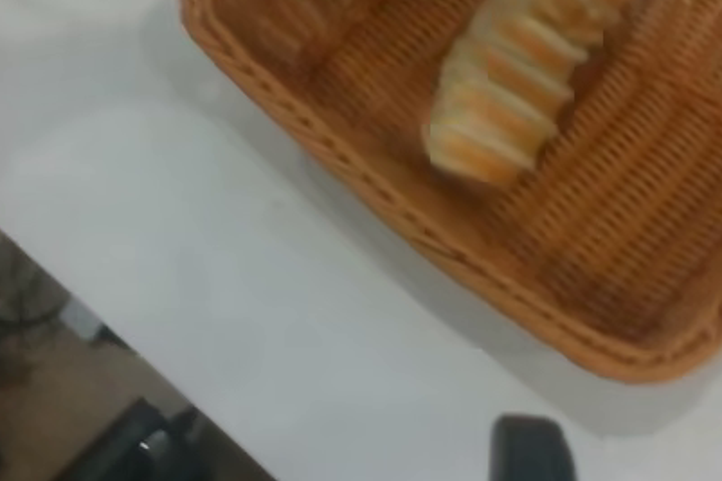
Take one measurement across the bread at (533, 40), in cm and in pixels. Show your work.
Actual span ≈ 5.3 cm
Edge pixels: (477, 9), (576, 65)
Apparent span = √((576 − 477)² + (65 − 9)²) = 114 px
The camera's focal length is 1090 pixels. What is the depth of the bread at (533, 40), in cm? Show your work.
Depth = focal length × actual span / apparent span = 1090 × 5.3 / 114 = 50.7 cm
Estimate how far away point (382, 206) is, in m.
0.456
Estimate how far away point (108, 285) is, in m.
0.551
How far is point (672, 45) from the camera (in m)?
0.536
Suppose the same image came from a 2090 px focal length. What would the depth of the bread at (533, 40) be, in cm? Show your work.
Depth = focal length × actual span / apparent span = 2090 × 5.3 / 114 = 97.2 cm
